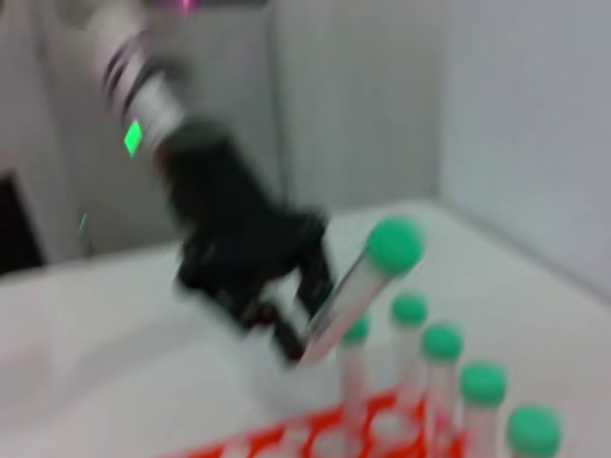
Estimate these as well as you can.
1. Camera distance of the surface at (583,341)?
Maybe 48.2 centimeters.
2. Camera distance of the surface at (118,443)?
Maybe 39.9 centimeters.
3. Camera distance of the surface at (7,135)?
Maybe 119.5 centimeters.
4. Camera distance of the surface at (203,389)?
Maybe 44.3 centimeters.
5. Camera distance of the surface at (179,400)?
Maybe 43.4 centimeters.
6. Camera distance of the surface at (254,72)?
Maybe 141.6 centimeters.
